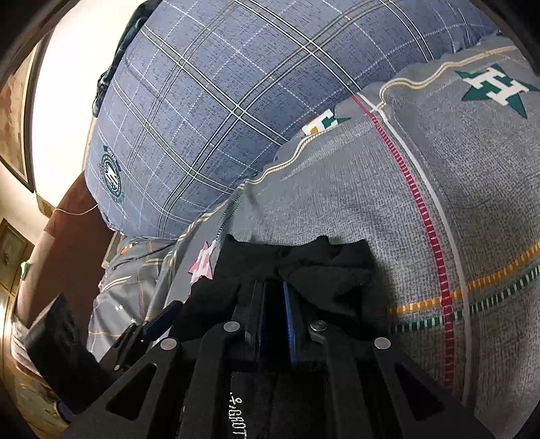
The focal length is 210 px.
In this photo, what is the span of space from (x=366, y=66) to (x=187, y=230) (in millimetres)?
482

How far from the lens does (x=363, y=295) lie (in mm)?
94

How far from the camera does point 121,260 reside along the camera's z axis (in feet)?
1.64

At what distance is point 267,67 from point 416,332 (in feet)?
1.12

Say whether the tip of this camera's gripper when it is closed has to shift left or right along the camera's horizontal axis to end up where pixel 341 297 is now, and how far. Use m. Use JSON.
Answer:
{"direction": "right", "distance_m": 0.032}

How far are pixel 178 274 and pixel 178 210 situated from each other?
0.524 feet

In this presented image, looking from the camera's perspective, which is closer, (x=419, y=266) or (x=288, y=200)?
(x=419, y=266)

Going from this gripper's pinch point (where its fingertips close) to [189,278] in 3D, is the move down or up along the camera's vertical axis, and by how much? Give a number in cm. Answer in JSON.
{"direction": "down", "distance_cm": 3.6}

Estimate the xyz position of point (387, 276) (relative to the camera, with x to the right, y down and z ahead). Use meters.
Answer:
(0.059, 0.023, 0.097)

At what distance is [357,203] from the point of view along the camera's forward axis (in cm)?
13.5

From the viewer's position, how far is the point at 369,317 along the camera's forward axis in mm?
86

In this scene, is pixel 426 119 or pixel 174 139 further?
pixel 174 139

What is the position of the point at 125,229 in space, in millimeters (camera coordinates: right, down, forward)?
(-492, -9, 550)

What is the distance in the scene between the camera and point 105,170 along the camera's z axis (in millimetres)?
430

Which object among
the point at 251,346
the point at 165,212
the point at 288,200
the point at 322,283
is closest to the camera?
the point at 251,346

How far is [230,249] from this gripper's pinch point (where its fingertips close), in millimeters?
66

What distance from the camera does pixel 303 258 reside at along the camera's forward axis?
0.431 ft

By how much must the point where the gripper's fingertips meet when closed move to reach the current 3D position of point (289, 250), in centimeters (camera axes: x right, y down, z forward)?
(0.9, -2.4, 1.9)

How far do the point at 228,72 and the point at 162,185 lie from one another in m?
0.28

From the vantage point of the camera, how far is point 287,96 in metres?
0.26

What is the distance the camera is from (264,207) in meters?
0.23

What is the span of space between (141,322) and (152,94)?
50.9 cm

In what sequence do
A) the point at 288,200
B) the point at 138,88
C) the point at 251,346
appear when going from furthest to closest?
1. the point at 138,88
2. the point at 288,200
3. the point at 251,346

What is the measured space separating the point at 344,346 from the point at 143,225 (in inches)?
23.70

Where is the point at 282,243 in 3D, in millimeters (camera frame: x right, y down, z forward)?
(6, 9, 172)

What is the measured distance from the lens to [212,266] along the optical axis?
255mm
